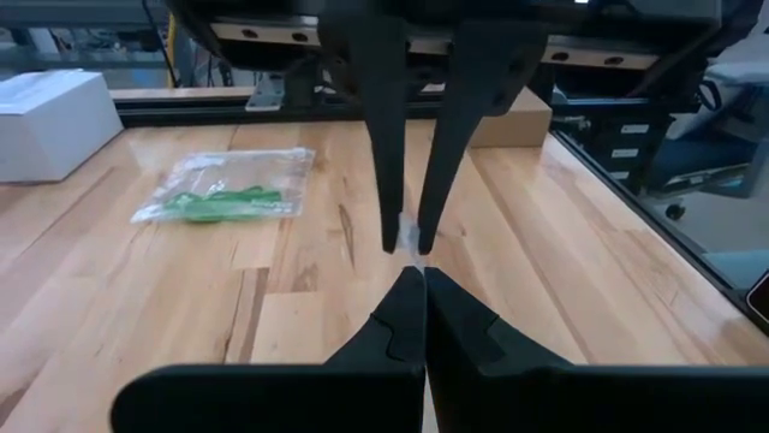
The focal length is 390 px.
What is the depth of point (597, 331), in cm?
28.0
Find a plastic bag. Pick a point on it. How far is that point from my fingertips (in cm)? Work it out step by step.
Where the fingertips would meet: at (423, 288), depth: about 11.0 cm
Plastic bag: at (222, 185), depth: about 43.5 cm
Forward = object depth - fingertip depth = 43.5 - 11.0 = 32.5 cm
Right of the fingertips: about -19.4 cm
Down from the fingertips: about -5.8 cm
Straight-line distance = sqrt(forward^2 + right^2 + down^2) = sqrt(32.5^2 + (-19.4)^2 + (-5.8)^2) = 38.3 cm
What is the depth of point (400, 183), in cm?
13.8
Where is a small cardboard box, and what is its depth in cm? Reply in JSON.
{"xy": [60, 120], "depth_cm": 44.1}
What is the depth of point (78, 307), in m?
0.292
